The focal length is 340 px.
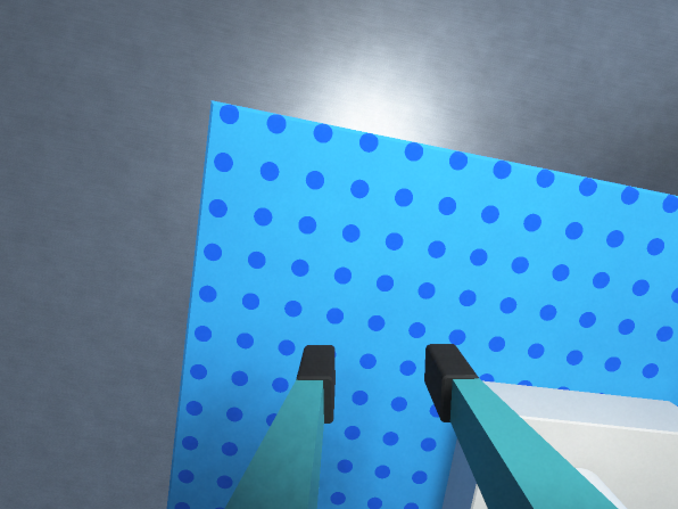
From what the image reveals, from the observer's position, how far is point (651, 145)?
0.778 m

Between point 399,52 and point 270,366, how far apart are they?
772mm

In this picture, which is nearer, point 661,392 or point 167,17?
point 661,392

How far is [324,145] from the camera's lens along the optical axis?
167 millimetres

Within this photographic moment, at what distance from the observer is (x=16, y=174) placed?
79.2 centimetres

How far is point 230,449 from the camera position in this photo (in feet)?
0.650

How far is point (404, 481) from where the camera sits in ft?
0.664

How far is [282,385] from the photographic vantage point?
191 mm

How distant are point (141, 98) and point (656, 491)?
96.8 centimetres

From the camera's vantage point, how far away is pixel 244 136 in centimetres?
16.6

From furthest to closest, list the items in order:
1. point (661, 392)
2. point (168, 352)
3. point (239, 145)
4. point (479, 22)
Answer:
point (168, 352)
point (479, 22)
point (661, 392)
point (239, 145)

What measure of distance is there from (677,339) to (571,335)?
61 mm

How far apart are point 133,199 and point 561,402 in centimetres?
89.3

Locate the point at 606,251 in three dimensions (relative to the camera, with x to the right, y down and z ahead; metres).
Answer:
(0.143, -0.002, 0.176)

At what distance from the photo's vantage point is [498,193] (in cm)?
17.1

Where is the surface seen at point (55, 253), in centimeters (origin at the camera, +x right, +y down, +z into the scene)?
(-68.6, -0.3, 82.6)
